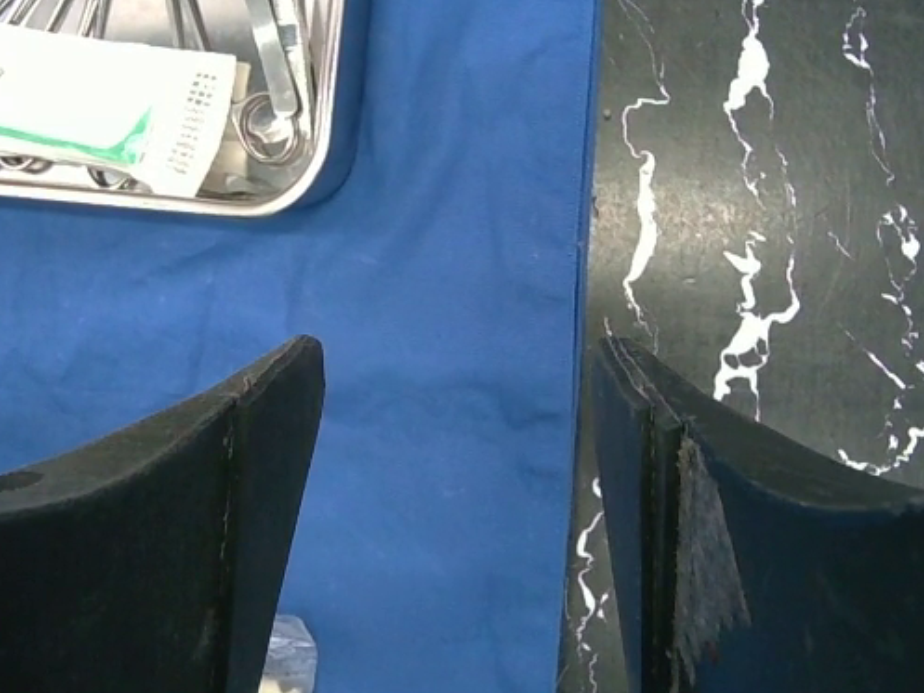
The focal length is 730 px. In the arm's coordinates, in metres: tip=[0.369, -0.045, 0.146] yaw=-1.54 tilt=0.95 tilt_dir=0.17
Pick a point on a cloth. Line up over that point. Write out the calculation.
Cloth: pixel (56, 324)
Spot straight below the gripper: (524, 331)
Offset right in the picture: about -0.194 m
Offset up in the picture: about 0.001 m
Picture right, in the arm's axes = (cos(yaw), sin(yaw)) = (cos(-1.54), sin(-1.54)) = (0.031, -1.000)
Picture up, in the arm's axes = (-sin(yaw), cos(yaw)) = (1.000, 0.031)
Move = offset right * picture right + offset up * picture up = -0.194 * (0.031, -1.000) + 0.001 * (1.000, 0.031) = (-0.005, 0.194) m
Target = tip + move = (0.369, -0.045) + (-0.005, 0.194) = (0.364, 0.149) m
Distance to move = sqrt((-0.005)^2 + 0.194^2) = 0.194 m
Lined up before the move (within 0.02 m)? 0.194 >= 0.02, so no
